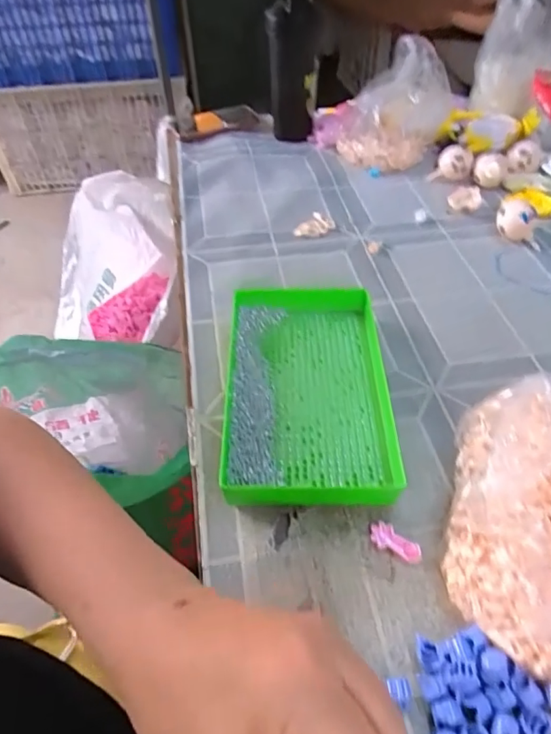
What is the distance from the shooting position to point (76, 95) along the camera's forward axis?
2021mm

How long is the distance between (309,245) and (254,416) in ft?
1.020

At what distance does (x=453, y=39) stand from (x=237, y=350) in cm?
237.7

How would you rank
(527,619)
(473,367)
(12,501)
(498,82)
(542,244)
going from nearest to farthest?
1. (12,501)
2. (527,619)
3. (473,367)
4. (542,244)
5. (498,82)

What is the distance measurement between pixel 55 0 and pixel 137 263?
124.2 cm

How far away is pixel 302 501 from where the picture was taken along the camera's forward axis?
1.325ft

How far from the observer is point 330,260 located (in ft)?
2.171

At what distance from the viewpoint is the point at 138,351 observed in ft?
2.353

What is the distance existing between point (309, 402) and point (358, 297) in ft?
0.486

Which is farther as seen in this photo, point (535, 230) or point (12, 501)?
point (535, 230)

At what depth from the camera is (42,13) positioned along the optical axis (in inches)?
68.14

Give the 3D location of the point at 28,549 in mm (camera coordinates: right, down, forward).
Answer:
(-129, 95, 262)

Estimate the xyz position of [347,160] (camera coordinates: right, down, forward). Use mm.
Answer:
(118, -341, 831)

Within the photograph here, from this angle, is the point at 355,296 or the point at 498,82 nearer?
the point at 355,296

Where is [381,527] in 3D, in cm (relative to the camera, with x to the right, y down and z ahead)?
(8.5, 12.8, 40.0)

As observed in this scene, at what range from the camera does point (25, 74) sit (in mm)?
1963

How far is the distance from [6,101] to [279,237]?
171.4 centimetres

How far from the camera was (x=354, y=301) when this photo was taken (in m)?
0.557

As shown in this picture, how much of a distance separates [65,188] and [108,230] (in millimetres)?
1435

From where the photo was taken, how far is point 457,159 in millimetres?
763

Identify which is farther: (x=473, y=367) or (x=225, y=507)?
(x=473, y=367)

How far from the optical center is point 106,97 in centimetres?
201.3

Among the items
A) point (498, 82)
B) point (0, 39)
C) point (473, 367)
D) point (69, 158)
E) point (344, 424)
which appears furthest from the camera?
point (69, 158)
